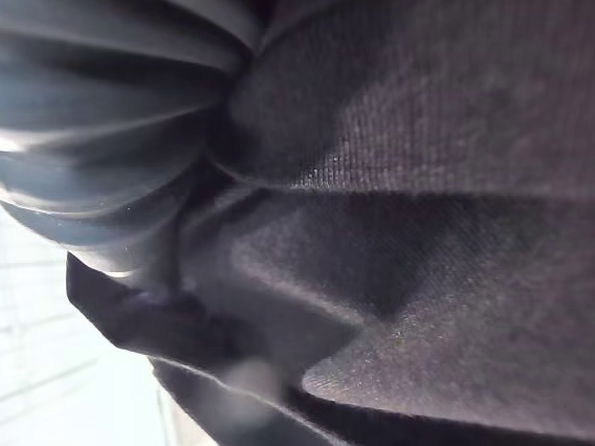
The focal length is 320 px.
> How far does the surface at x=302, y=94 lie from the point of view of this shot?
0.062 metres
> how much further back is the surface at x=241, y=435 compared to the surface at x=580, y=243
0.054 metres
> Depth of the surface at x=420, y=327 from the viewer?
0.069 metres
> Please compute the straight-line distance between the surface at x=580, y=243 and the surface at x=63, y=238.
0.100 metres
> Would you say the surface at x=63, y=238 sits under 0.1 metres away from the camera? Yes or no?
yes
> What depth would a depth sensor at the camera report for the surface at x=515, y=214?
0.056 metres
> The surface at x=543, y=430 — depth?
0.066 metres
